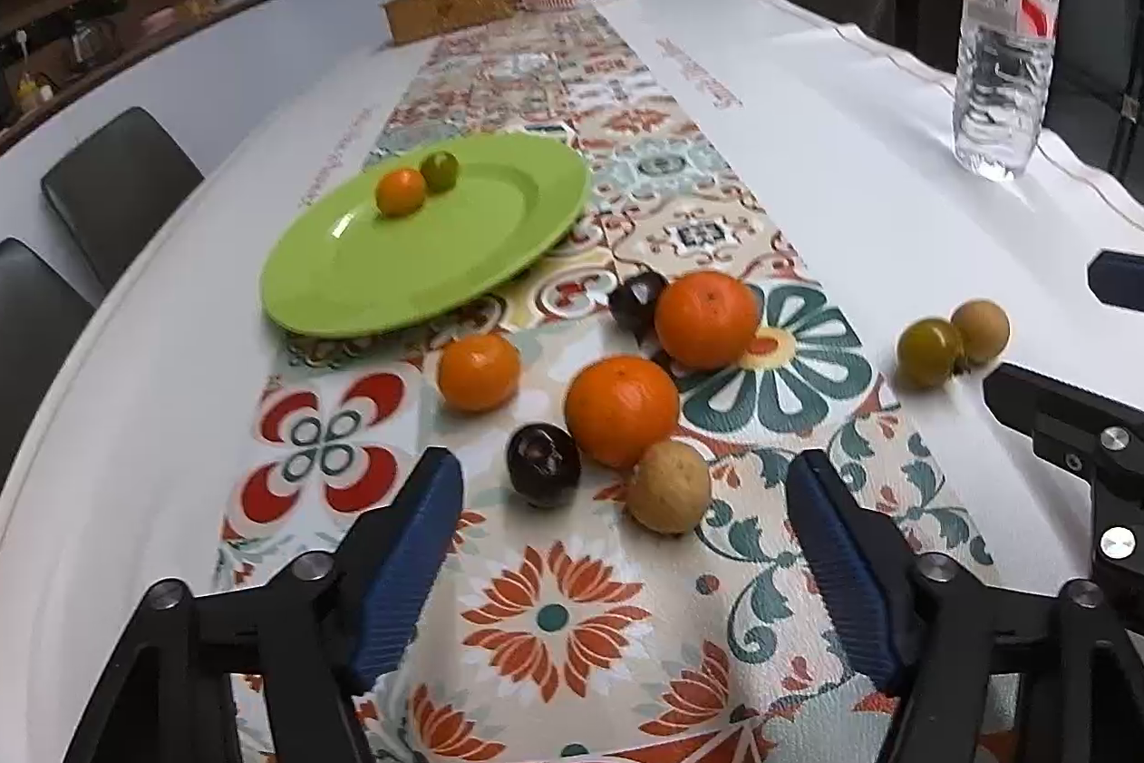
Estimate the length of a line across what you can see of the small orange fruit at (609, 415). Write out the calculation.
Real span ≈ 3.7 cm
Edges: (577, 442), (665, 371)
Span in the image = √((665 - 577)² + (442 - 371)²) = 113 px
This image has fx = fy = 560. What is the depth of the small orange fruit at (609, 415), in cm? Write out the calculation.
Distance = focal length · real span / span in the image = 560 · 3.7 / 113 = 18.3 cm
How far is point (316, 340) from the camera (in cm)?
27.5
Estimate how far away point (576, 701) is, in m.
0.13
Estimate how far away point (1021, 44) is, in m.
0.24
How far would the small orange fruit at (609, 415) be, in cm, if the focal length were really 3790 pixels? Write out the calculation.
Distance = focal length · real span / span in the image = 3790 · 3.7 / 113 = 124.1 cm
